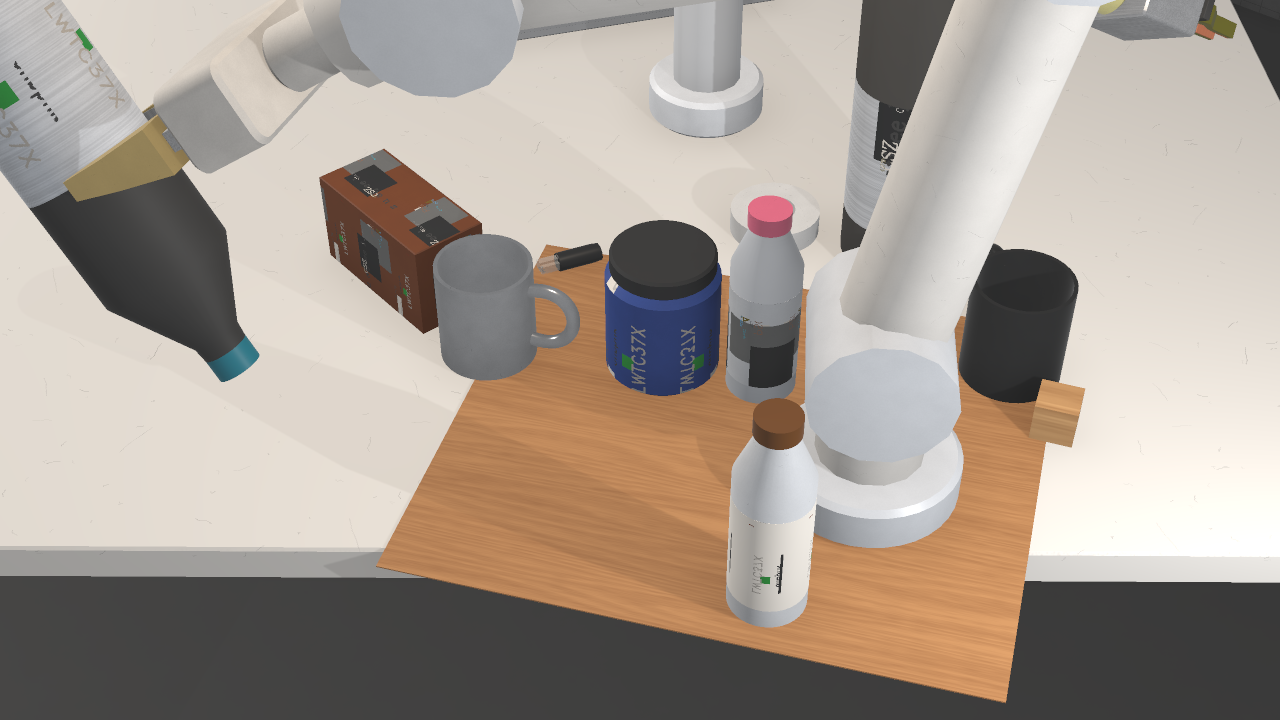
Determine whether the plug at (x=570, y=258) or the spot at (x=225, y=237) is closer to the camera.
the spot at (x=225, y=237)
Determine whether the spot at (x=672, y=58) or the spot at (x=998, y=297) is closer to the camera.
the spot at (x=998, y=297)
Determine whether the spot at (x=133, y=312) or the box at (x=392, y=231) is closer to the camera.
the spot at (x=133, y=312)
